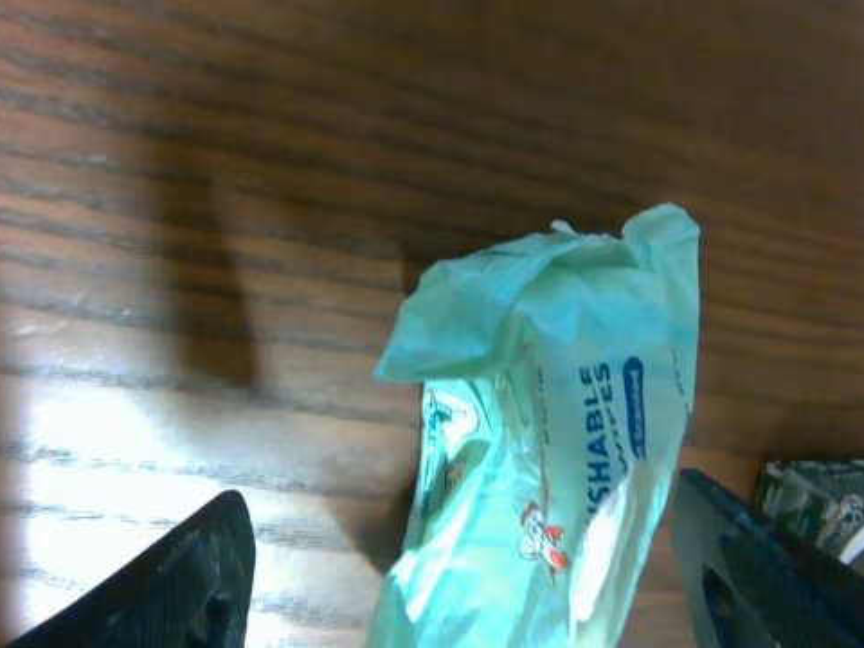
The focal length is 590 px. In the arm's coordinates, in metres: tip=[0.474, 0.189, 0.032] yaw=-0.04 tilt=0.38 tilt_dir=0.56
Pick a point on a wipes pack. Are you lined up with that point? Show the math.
Wipes pack: at (546, 332)
Going straight down, the gripper lands at: (393, 443)
Offset right in the picture ≈ 0.018 m
Offset up in the picture ≈ 0.033 m
Picture right, in the arm's axes = (cos(yaw), sin(yaw)) = (cos(-0.04), sin(-0.04)) = (0.999, -0.040)
Picture up, in the arm's axes = (-sin(yaw), cos(yaw)) = (0.040, 0.999)
Move = offset right × picture right + offset up × picture up = 0.018 × (0.999, -0.040) + 0.033 × (0.040, 0.999) = (0.019, 0.032) m
Target = tip + move = (0.474, 0.189) + (0.019, 0.032) = (0.493, 0.221) m
Distance to move = √(0.019² + 0.032²) = 0.037 m
Lined up (within 0.02 m)? 0.037 ≥ 0.02, so no
